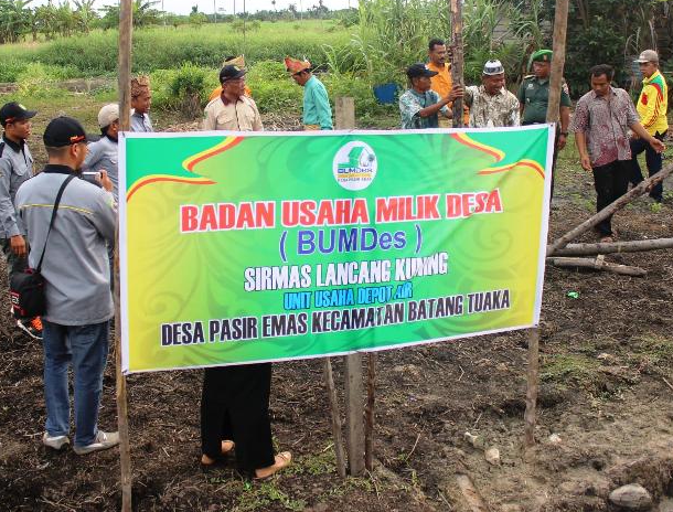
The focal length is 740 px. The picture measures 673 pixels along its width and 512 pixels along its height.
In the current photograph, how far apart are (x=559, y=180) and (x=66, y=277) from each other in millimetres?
7774

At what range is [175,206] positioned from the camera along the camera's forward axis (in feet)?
9.41

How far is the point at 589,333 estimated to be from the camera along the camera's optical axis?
5.30 metres

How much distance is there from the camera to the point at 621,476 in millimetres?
3610

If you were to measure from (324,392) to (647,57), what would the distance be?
20.8 feet

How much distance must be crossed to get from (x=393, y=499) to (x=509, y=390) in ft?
4.55

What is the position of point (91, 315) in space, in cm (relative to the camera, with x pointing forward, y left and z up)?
(347, 116, -28)

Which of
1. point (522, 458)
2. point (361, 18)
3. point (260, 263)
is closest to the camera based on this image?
point (260, 263)

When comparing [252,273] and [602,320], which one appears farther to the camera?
[602,320]

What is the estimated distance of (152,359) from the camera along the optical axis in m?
2.96

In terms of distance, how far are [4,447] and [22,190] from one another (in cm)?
138

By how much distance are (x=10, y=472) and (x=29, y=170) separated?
2.51 metres

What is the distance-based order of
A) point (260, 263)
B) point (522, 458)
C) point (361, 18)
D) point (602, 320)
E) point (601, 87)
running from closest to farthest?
point (260, 263)
point (522, 458)
point (602, 320)
point (601, 87)
point (361, 18)

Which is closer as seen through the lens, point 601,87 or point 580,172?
point 601,87

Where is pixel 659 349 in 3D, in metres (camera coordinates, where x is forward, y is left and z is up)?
(5.01, -2.18, -0.63)

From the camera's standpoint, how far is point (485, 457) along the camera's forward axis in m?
3.80

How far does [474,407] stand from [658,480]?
3.33 ft

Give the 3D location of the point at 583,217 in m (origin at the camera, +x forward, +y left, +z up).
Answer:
(8.13, -2.71, 0.42)

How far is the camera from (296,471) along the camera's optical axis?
3528mm

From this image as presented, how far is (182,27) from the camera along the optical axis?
49.7m

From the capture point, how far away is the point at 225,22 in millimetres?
60627

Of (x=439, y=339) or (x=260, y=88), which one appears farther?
(x=260, y=88)

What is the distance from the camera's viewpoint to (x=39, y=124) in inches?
628
